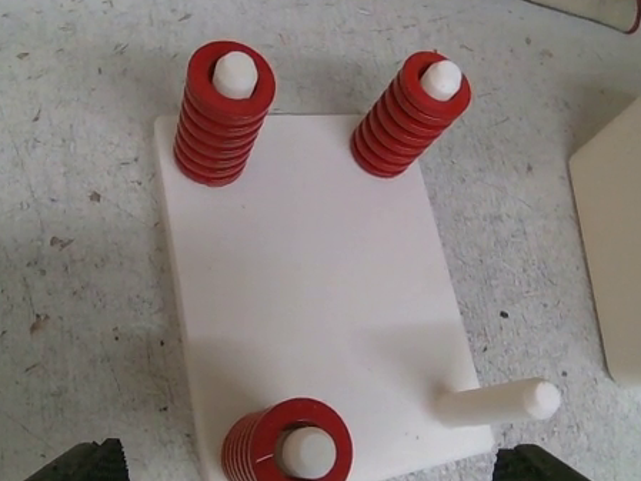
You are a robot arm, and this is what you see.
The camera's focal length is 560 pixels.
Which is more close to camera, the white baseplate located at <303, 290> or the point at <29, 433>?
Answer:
the point at <29, 433>
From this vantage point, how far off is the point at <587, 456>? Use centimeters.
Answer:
26.0 cm
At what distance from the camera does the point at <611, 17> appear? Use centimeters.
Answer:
38.4 cm
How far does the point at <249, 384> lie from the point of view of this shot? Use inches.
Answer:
8.1 in
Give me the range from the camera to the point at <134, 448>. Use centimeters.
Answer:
19.5 cm
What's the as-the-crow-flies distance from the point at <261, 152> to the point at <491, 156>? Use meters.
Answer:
0.134 m
